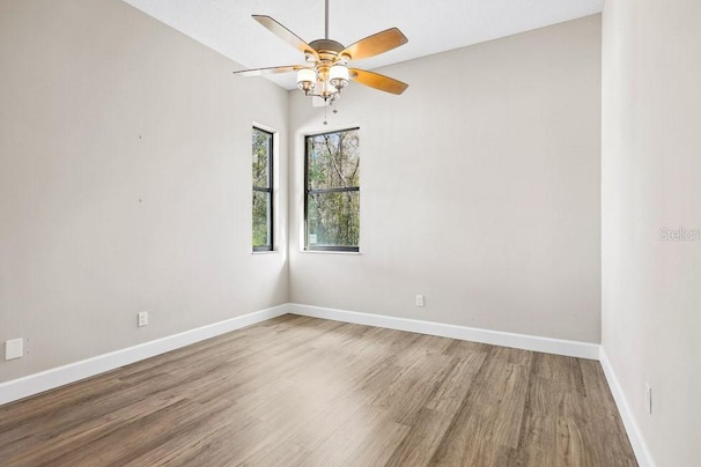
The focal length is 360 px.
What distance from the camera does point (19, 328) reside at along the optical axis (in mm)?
2442

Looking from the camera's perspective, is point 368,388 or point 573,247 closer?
point 368,388

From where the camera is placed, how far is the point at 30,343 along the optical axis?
2.50m

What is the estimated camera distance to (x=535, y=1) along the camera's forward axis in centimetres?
293

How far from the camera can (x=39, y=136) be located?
2.53 m

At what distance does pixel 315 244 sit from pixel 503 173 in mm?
2494

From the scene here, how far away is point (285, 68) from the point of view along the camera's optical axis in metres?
2.45

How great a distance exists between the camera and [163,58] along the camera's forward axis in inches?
131

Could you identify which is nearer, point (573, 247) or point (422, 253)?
point (573, 247)

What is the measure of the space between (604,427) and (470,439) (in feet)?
2.68

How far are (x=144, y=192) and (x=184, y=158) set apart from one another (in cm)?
54

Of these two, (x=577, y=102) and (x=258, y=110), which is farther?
(x=258, y=110)

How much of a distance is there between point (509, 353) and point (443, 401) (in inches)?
48.9

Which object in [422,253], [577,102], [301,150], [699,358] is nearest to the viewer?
[699,358]

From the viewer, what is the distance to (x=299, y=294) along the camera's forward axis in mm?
4794

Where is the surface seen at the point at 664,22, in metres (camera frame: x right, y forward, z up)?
(1.28, 1.44, 0.86)

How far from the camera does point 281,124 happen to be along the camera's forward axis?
4740mm

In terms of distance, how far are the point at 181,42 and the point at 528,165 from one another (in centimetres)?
350

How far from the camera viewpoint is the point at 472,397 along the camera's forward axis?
243 cm

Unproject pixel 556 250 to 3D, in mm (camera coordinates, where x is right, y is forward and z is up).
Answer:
(1884, 3246, -153)

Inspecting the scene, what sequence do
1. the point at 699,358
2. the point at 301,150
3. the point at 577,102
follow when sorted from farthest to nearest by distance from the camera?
the point at 301,150, the point at 577,102, the point at 699,358

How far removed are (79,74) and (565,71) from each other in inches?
158

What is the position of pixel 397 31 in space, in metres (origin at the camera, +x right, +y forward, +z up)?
(0.26, 1.99, 1.12)
